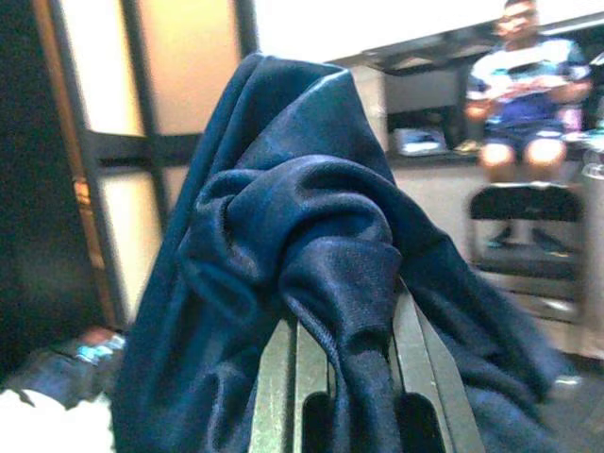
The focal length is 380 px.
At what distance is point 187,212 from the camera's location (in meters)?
0.112

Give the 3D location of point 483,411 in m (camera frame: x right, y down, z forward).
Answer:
(0.044, 0.047, 0.094)

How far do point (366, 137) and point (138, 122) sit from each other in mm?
981

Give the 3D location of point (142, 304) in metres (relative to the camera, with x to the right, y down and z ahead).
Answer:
(-0.048, 0.025, 0.115)

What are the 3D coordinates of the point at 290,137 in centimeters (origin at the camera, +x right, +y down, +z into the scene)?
(-0.4, -2.4, 11.1)

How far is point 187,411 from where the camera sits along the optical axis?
0.101 meters

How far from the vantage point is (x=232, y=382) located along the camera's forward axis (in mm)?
89

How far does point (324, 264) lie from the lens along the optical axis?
0.076 m

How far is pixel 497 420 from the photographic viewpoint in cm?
9.1

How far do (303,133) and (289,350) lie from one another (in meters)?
0.063

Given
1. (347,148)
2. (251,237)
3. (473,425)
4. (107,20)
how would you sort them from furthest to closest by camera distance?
(107,20) → (347,148) → (251,237) → (473,425)

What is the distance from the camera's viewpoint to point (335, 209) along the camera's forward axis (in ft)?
0.277

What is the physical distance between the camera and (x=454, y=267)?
0.369 feet

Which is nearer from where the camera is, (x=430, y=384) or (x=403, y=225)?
(x=430, y=384)

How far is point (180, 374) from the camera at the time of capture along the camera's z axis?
0.106 meters

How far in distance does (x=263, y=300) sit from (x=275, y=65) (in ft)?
0.249

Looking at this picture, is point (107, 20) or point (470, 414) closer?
point (470, 414)

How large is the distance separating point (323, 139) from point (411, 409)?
2.91 inches

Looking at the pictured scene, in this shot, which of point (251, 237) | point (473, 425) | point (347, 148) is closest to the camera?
point (473, 425)

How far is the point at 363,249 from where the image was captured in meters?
0.080

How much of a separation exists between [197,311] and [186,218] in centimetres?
2.7

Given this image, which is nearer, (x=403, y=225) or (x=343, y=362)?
(x=343, y=362)

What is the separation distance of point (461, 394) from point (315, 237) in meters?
0.040
